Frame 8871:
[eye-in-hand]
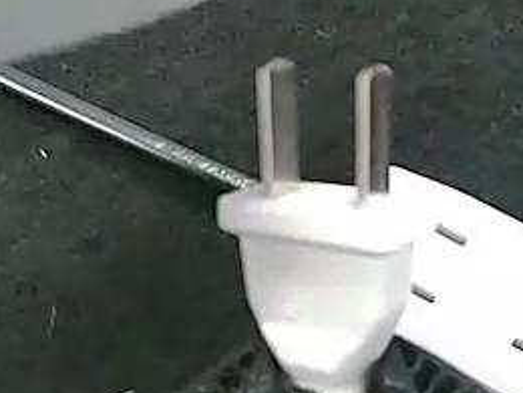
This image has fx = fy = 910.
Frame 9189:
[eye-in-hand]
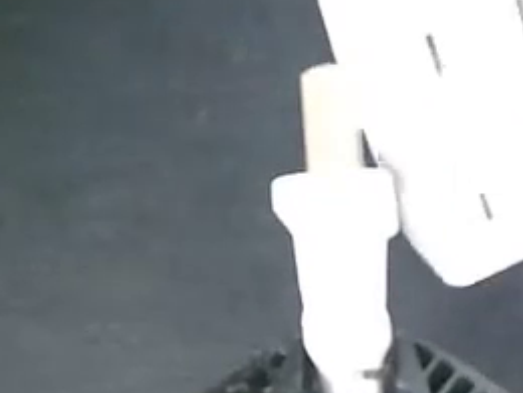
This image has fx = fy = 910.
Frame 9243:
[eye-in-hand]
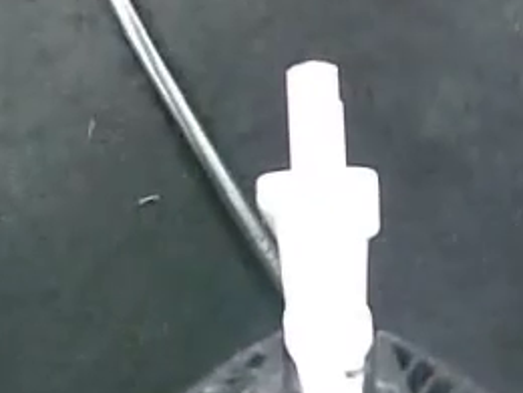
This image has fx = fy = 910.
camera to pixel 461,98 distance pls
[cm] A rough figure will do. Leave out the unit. 20
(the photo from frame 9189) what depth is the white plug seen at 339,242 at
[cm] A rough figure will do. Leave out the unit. 12
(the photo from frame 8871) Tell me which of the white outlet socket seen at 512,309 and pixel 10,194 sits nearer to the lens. white outlet socket seen at 512,309
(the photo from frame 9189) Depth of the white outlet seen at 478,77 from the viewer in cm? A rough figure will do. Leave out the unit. 12
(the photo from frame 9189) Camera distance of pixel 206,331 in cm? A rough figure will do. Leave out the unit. 16
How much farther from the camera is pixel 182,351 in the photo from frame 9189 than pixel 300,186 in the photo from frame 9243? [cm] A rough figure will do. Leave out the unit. 4
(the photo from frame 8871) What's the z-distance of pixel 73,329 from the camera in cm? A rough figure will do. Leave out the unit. 18
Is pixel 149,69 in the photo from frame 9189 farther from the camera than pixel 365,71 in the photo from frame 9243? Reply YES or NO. NO
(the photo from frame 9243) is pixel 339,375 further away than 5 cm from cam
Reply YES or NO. YES
